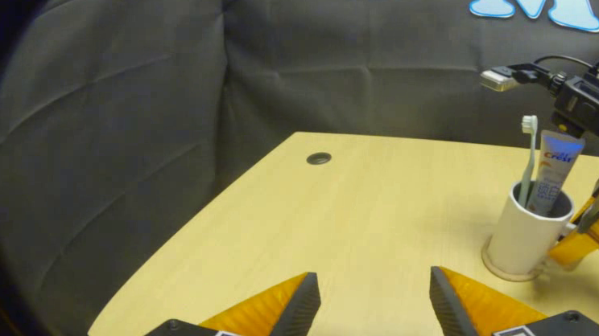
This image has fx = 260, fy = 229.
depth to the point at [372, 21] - 25.1 inches
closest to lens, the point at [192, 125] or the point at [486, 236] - the point at [486, 236]
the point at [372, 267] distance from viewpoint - 12.0 inches
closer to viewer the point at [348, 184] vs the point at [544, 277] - the point at [544, 277]
